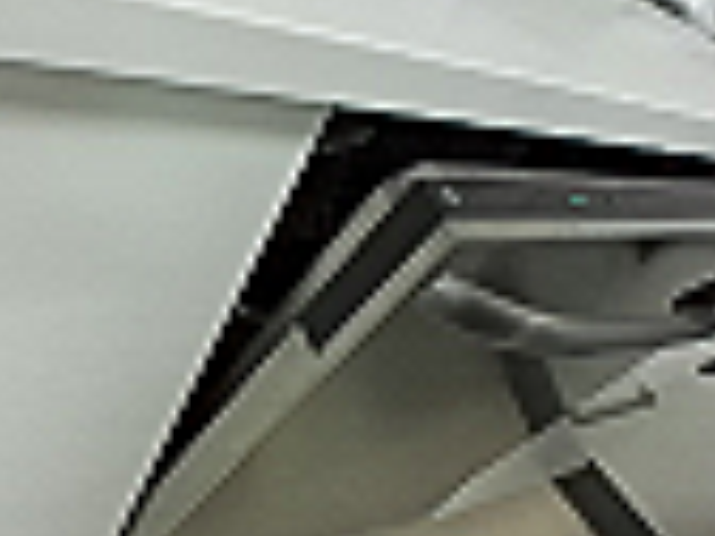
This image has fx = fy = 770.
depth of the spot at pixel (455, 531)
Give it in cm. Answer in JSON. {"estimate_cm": 146.0}
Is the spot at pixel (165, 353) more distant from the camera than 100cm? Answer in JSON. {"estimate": false}
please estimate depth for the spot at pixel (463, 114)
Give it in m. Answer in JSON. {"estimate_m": 0.462}
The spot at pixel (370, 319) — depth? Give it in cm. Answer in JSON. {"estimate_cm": 51.2}
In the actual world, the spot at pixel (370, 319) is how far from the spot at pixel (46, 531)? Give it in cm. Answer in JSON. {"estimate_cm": 34.6}
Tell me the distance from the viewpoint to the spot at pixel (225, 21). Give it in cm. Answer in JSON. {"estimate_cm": 34.4}
